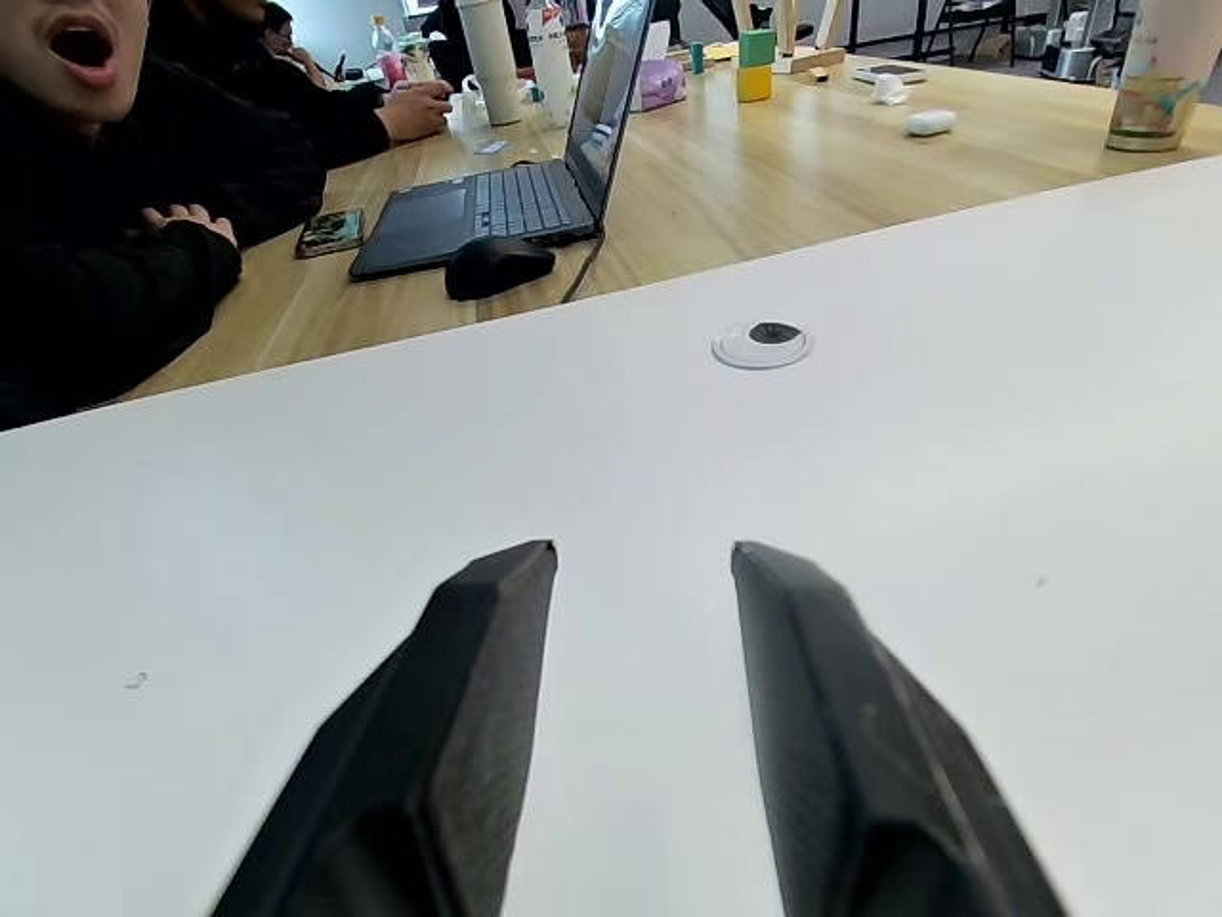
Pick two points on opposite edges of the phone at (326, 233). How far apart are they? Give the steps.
Actual span ~ 7.5 cm
Opposite edges: (298, 239), (363, 226)
Span in pixels = sqrt((363 - 298)**2 + (239 - 226)**2) = 66 px
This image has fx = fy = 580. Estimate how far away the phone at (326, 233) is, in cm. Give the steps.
Distance from the camera = focal length * actual span / span in pixels = 580 * 7.5 / 66 = 65.9 cm
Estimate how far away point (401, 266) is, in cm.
52.6
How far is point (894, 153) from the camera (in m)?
0.57
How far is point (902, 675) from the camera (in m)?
0.06
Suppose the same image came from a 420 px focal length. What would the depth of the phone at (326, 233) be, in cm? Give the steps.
Distance from the camera = focal length * actual span / span in pixels = 420 * 7.5 / 66 = 47.7 cm
